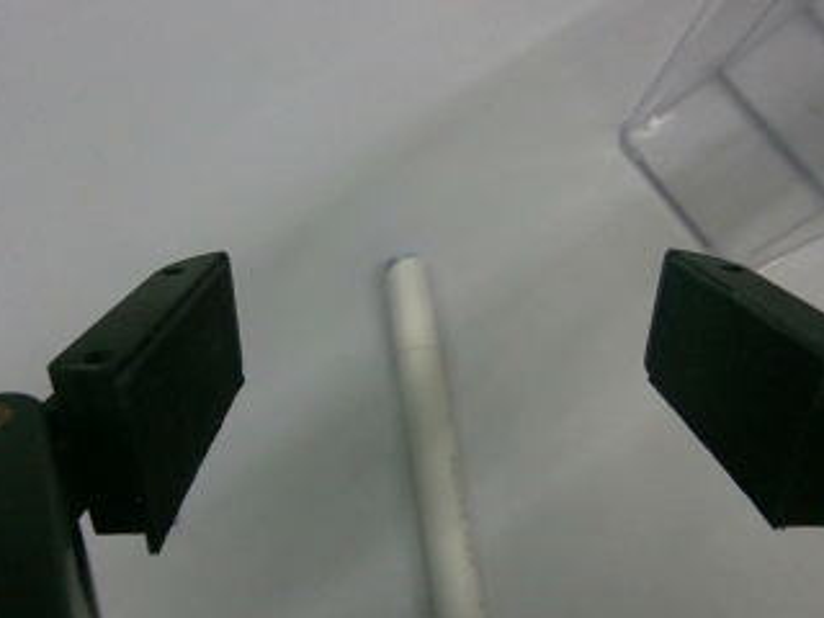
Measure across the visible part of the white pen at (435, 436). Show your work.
Real size ≈ 1.4 cm
Edges: (409, 441), (457, 433)
Size in pixels = sqrt((457 - 409)^2 + (441 - 433)^2) = 49 px
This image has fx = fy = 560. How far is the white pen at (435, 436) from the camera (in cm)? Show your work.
Distance from the camera = focal length * real size / size in pixels = 560 * 1.4 / 49 = 16.0 cm
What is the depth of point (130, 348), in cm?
7.1
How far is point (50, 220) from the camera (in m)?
0.182
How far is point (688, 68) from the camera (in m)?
0.191
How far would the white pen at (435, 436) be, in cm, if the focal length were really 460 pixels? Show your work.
Distance from the camera = focal length * real size / size in pixels = 460 * 1.4 / 49 = 13.1 cm
